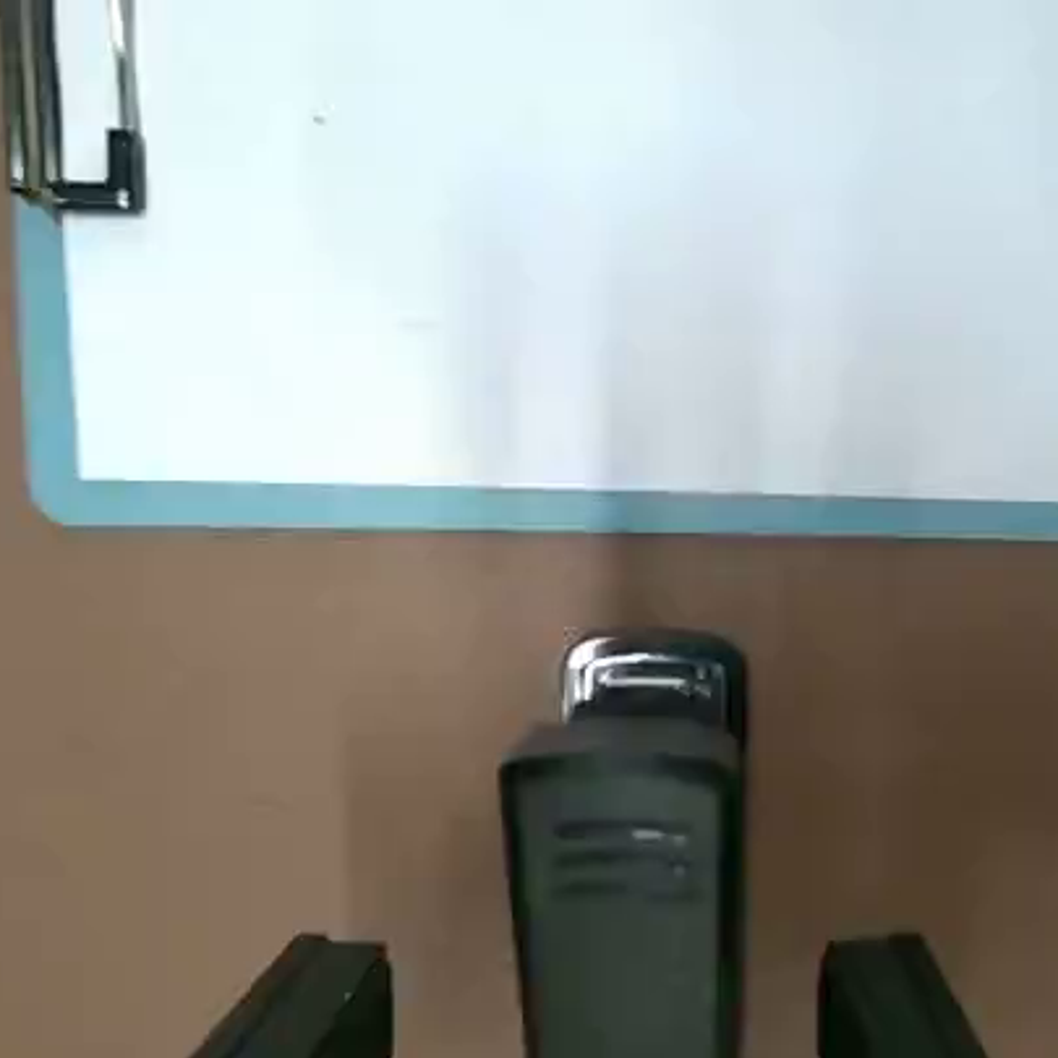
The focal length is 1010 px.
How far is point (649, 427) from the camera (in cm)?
21.1
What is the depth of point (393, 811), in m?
0.224
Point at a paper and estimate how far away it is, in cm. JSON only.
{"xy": [777, 236], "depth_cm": 20.6}
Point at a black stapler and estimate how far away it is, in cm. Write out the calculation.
Location: (625, 889)
Edges: (515, 941), (743, 941)
Size in the image = 743 - 515 = 228 px
Actual size ~ 3.4 cm
Depth = focal length * actual size / size in the image = 1010 * 3.4 / 228 = 15.1 cm
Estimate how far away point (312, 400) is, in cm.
21.2
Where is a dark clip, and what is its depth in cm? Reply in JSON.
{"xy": [74, 116], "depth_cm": 20.4}
